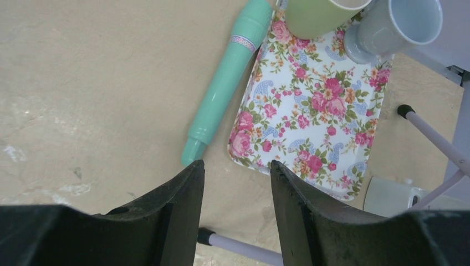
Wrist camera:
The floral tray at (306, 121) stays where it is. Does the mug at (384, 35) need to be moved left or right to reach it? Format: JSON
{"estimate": "left"}

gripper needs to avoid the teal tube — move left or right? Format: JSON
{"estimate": "left"}

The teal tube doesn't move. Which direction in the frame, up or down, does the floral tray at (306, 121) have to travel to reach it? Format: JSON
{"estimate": "up"}

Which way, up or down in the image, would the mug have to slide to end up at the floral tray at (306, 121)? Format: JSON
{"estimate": "down"}

